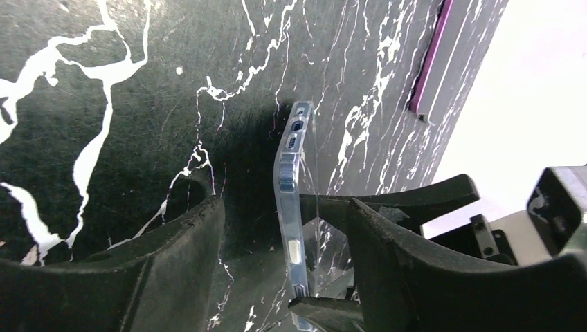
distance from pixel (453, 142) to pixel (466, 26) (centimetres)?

My estimate is 33.4 centimetres.

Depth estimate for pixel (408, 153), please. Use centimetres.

Maybe 43.5 centimetres.

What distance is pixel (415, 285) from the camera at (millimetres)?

Roughly 69 millimetres from the viewpoint.

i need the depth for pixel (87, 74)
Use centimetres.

Looks like 9.2 centimetres.

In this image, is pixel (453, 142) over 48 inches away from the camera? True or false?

false

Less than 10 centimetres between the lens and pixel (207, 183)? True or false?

false

